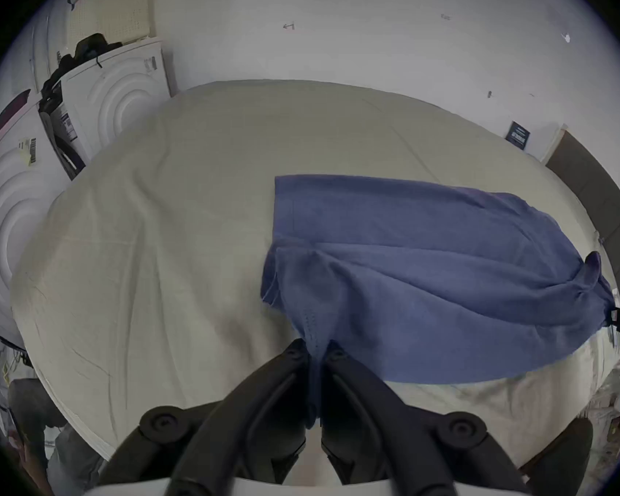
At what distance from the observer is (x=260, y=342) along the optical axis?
14.7 cm

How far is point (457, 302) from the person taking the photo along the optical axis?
0.165 meters

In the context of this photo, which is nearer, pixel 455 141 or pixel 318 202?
pixel 318 202

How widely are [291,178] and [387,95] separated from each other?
0.734 metres

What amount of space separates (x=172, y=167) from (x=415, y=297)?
1.232 ft

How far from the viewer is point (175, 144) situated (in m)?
0.322

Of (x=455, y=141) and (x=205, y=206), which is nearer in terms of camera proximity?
(x=205, y=206)

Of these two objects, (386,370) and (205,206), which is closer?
(386,370)

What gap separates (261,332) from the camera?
0.151 metres

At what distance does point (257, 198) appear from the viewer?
0.231m

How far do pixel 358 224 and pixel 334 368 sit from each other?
15.6cm

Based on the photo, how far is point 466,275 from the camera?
7.04 inches

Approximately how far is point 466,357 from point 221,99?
2.601ft

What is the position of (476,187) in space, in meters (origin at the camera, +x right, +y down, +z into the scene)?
(0.298, -0.112, 0.283)

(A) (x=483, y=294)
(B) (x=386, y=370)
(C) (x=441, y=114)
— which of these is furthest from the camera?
(C) (x=441, y=114)

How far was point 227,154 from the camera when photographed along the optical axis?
28.8 centimetres

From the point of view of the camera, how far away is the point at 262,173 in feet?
0.847

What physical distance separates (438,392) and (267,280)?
0.184 metres

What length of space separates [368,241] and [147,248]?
0.242 metres

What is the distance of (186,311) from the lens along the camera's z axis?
0.156 m

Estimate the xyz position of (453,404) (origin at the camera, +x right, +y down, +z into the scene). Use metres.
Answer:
(0.129, 0.141, 0.120)

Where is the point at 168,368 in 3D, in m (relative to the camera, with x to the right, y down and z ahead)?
(-0.120, 0.099, 0.128)

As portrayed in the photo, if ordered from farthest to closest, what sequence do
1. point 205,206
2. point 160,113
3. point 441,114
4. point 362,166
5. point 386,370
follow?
point 441,114 > point 160,113 > point 362,166 > point 205,206 > point 386,370
